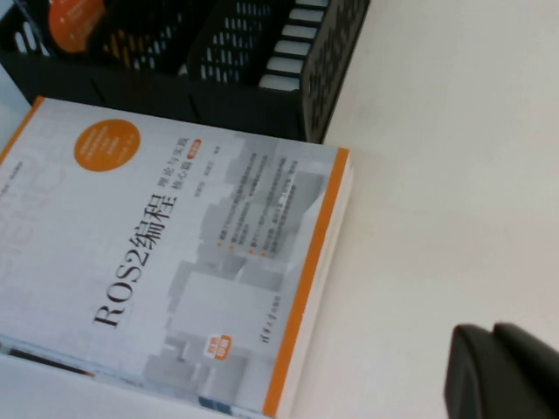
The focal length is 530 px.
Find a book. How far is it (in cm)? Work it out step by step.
Location: (168, 244)
Endpoints: (138, 389), (183, 122)
Size in pixels = √((183 − 138)² + (389 − 122)²) = 271 px
True size ≈ 19.7 cm
Distance = focal length × true size / size in pixels = 530 × 19.7 / 271 = 38.5 cm
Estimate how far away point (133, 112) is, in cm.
42.5
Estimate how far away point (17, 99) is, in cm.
51.9
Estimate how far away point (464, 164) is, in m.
0.420
